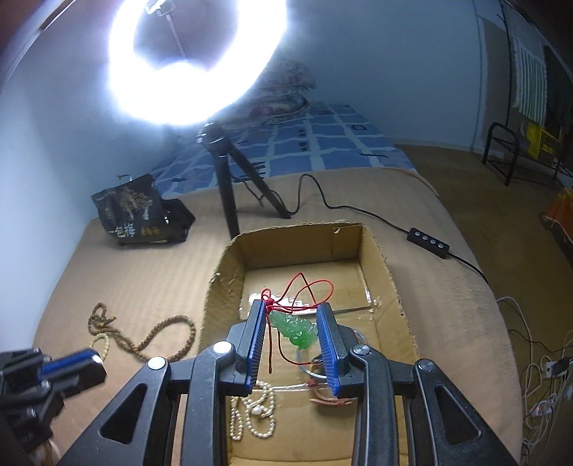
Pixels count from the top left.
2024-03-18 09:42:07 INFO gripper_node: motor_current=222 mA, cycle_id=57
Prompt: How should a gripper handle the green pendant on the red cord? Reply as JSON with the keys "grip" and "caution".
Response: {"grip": "close gently around it", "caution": "lift slowly so the cord does not snag"}

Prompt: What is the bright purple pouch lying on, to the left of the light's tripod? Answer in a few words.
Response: The pouch is black; it's on the beige surface.

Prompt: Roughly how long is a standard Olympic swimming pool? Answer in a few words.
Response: About 50 metres

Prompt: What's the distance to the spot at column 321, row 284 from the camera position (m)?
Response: 0.267

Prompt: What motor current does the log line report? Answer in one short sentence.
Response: The log line reports a motor current of 222 mA.

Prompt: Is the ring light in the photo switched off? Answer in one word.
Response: No

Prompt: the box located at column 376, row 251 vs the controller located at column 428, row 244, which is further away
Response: controller

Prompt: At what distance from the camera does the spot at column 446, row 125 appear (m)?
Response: 1.191

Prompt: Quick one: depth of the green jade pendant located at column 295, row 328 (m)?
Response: 0.118

